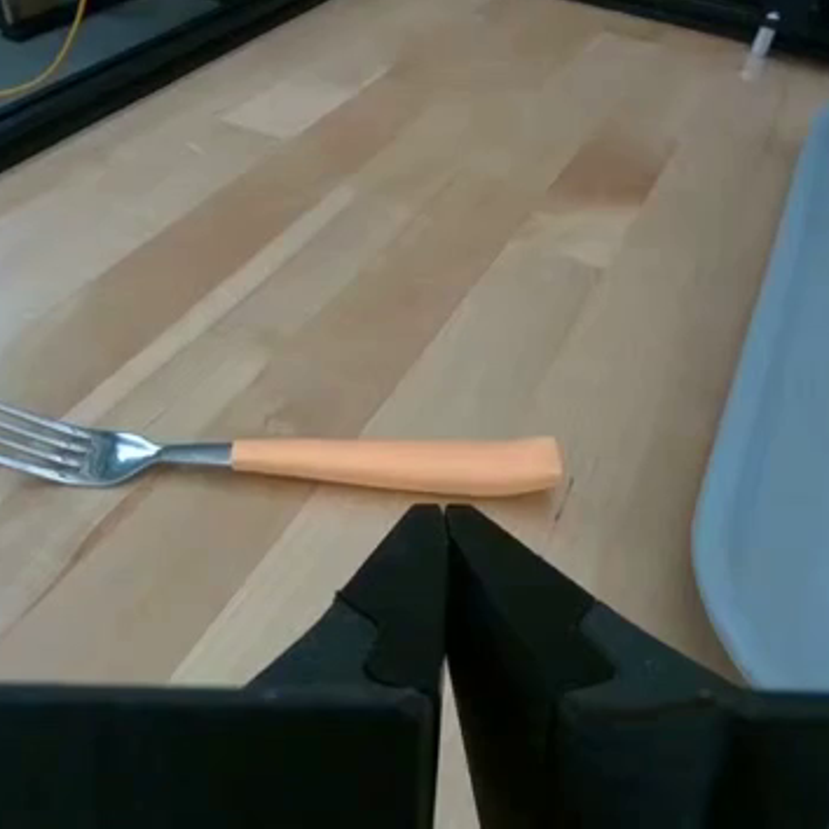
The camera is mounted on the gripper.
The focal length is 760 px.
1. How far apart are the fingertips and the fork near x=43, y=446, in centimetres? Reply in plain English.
Around 18.4 centimetres, I'd say.
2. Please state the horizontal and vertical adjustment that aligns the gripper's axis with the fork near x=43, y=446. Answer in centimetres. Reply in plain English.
Shift 11.7 centimetres to the left and 4.0 centimetres down.
